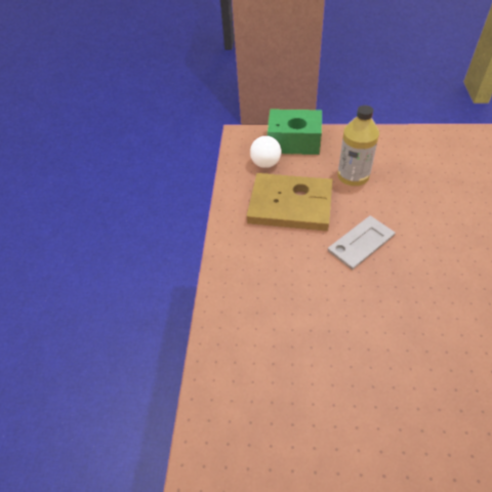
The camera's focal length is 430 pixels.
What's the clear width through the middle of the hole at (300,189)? 0.03 meters
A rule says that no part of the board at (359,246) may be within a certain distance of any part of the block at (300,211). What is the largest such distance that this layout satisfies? 0.03 meters
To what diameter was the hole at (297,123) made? 0.04 meters
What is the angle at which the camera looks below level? 51°
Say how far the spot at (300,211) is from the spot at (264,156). 0.16 meters
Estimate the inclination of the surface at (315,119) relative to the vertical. 90°
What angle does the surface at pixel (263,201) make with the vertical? 90°
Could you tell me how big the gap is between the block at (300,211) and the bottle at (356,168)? 0.03 meters
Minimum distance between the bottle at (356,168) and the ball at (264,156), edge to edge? 0.13 meters
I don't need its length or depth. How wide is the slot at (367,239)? 0.03 meters
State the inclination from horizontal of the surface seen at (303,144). 90°
